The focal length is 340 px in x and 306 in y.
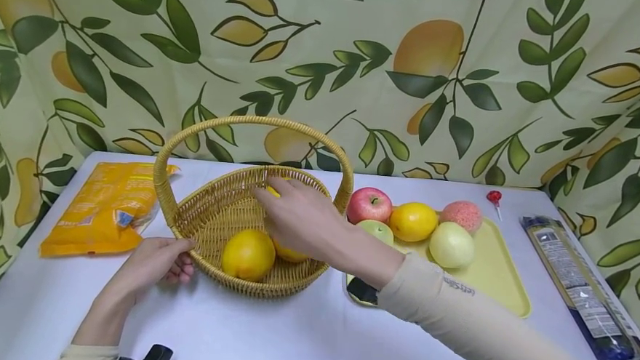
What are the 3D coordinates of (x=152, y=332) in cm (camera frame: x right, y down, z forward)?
(-23.0, 23.1, 46.0)

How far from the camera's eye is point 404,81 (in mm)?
560

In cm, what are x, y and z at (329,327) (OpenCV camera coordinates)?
(1.4, 24.1, 50.1)

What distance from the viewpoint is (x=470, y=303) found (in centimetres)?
32.3

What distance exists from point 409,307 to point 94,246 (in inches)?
18.09

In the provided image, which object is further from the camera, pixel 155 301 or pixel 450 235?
pixel 450 235

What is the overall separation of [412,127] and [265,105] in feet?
0.90

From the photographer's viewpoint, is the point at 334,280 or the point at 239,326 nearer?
the point at 239,326

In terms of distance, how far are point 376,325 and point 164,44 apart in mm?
570

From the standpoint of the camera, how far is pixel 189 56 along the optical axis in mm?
516

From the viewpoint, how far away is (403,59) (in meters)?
0.53

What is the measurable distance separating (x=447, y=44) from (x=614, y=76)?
0.995 ft

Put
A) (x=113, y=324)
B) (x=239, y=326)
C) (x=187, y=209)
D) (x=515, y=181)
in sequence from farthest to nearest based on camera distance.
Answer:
(x=515, y=181)
(x=187, y=209)
(x=239, y=326)
(x=113, y=324)

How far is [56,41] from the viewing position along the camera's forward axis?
0.51 m

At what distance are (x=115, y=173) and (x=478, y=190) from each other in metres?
0.74

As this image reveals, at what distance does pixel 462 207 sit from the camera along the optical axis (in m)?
0.62

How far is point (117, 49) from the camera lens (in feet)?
1.73

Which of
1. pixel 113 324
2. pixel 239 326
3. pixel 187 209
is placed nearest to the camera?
pixel 113 324

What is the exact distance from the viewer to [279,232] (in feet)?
1.22

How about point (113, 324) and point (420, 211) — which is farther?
point (420, 211)

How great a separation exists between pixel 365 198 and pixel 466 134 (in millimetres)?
257

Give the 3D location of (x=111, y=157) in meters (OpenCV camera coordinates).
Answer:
(-0.409, -0.049, 0.651)

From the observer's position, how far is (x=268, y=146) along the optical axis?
681 millimetres
